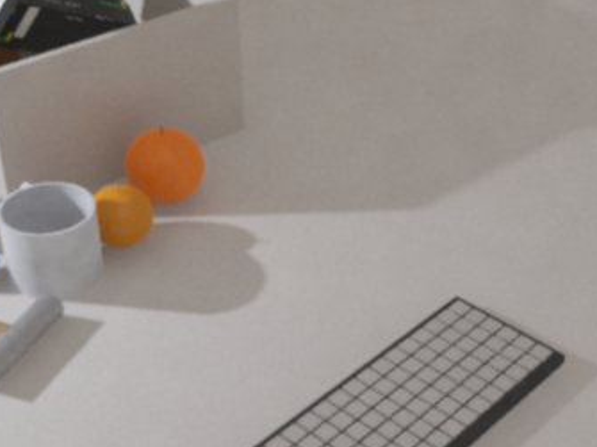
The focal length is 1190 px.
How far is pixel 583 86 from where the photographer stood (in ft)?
5.03

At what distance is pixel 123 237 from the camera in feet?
4.00

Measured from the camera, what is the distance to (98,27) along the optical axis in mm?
1371

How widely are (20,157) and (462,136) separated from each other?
0.51 m

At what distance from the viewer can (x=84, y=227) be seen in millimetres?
1158

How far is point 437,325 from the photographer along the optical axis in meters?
1.12

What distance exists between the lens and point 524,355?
3.548ft

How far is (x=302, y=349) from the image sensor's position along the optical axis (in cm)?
111.8

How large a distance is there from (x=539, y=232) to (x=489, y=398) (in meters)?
0.29

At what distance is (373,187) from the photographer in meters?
1.34

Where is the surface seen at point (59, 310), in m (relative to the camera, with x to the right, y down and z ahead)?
(-0.221, 0.082, 1.145)

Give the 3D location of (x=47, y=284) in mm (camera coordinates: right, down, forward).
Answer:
(-237, 58, 1171)
